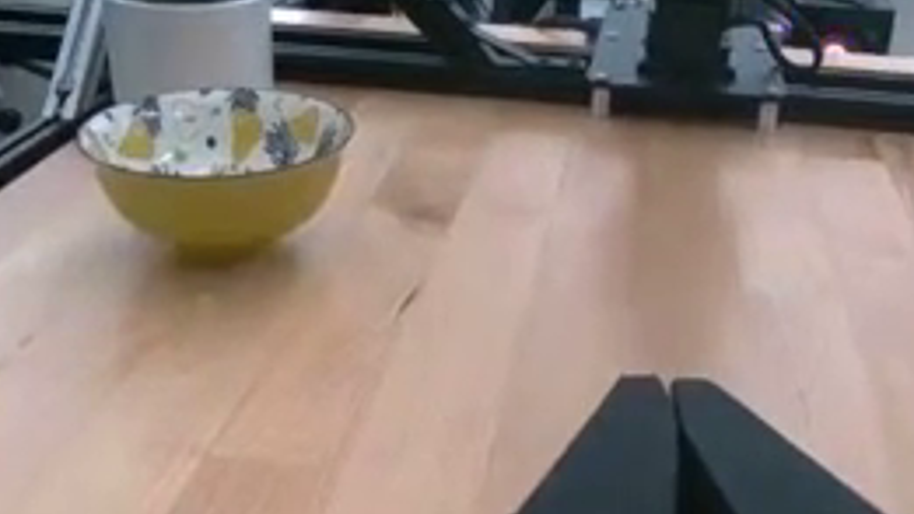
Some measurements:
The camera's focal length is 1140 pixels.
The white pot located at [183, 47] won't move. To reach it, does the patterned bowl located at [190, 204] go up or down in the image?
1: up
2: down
1
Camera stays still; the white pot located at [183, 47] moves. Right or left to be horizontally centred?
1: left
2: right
2
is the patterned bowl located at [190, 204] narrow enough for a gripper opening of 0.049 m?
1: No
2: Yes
1
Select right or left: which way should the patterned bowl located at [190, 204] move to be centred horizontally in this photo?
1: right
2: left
1
